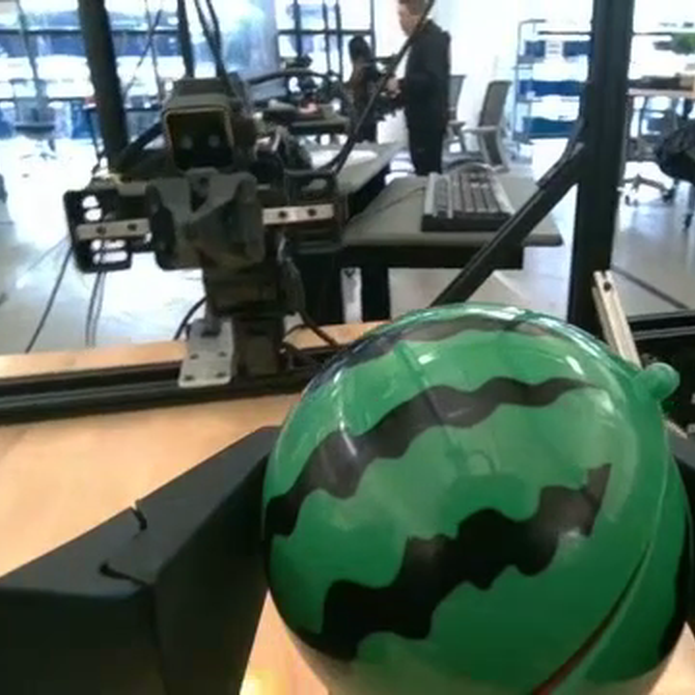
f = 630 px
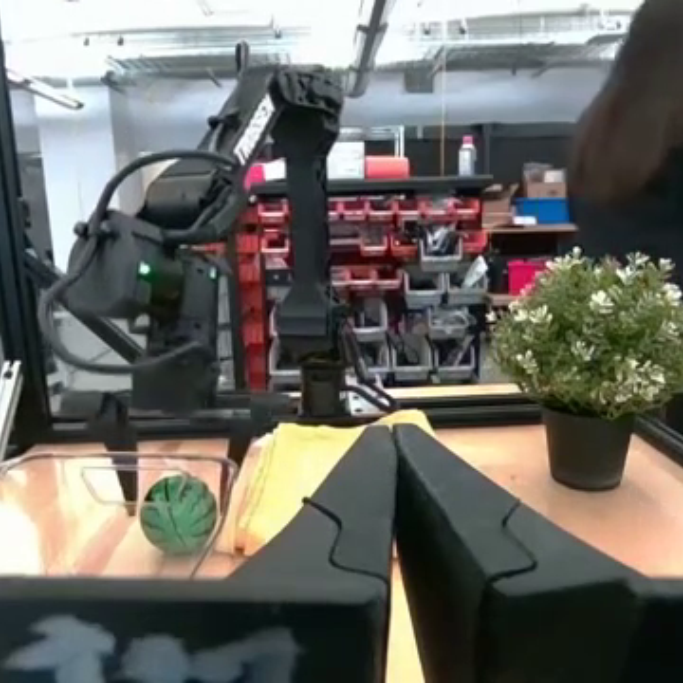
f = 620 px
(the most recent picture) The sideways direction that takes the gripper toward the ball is left.
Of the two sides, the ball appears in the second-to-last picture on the right.
